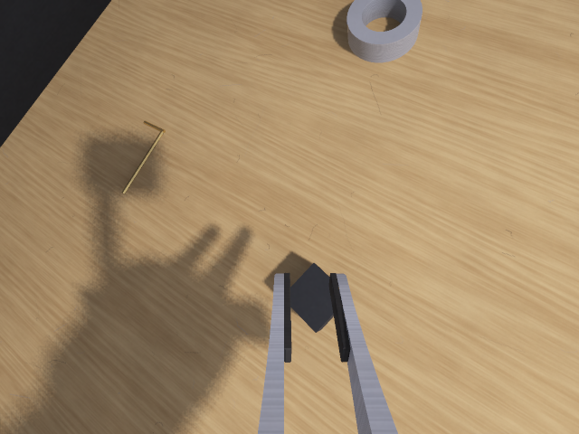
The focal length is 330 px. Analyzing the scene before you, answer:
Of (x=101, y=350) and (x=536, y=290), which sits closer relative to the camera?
(x=536, y=290)

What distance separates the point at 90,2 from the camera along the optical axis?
1.560 ft

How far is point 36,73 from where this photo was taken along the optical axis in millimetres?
461

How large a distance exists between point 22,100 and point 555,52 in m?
0.613

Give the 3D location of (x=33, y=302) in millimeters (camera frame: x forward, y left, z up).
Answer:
(264, 207, -69)

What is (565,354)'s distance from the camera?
180 millimetres

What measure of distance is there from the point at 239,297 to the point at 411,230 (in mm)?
126

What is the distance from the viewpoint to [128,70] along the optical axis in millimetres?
307

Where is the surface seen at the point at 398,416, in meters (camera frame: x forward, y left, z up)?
(0.190, -0.064, -0.116)

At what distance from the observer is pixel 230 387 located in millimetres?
214

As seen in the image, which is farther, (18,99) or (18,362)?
(18,99)

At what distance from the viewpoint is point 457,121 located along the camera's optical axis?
22.7 centimetres

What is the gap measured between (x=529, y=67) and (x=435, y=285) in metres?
0.167

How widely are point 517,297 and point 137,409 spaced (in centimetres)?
25.5

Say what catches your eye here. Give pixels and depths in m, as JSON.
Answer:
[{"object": "block", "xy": [312, 297], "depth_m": 0.190}, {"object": "hex key", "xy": [147, 155], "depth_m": 0.274}]

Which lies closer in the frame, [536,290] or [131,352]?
[536,290]

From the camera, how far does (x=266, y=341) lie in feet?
0.711

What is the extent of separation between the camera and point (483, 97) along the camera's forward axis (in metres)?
0.228
